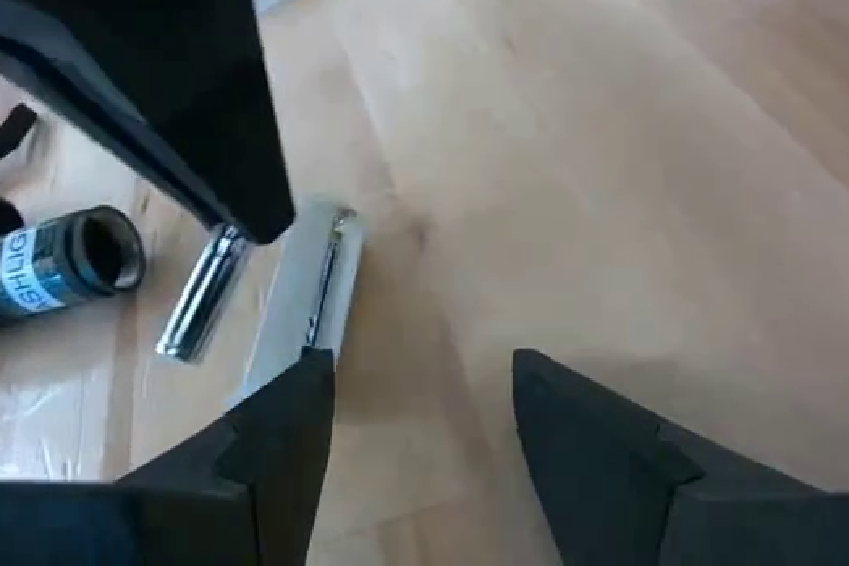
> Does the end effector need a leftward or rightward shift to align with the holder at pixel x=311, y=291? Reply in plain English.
It's left for the holder at pixel x=311, y=291.
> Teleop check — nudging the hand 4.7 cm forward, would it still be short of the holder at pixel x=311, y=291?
No
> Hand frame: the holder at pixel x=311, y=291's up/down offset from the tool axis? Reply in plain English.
It's 0.6 cm up.
